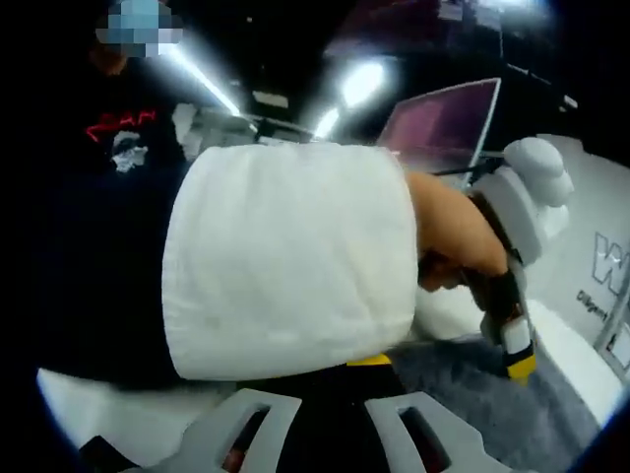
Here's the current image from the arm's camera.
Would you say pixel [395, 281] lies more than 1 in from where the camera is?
Yes.
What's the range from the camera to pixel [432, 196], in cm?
Looks like 9.7 cm.
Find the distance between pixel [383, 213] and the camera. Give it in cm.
Approximately 7.8 cm.
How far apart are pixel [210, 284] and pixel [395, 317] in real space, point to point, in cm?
Looks like 7.0 cm.
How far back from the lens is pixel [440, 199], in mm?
96 mm from the camera.
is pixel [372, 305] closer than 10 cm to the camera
Yes.
